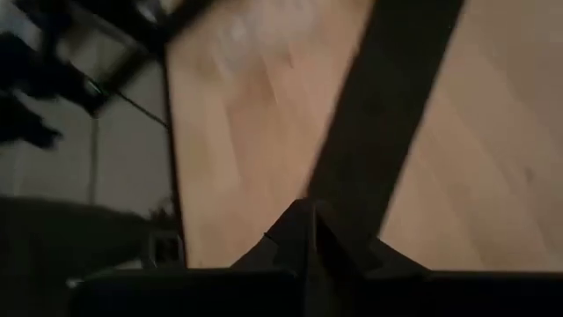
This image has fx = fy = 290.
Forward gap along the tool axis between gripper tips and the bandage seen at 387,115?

About 20 centimetres.

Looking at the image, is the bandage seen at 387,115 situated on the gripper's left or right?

Right.

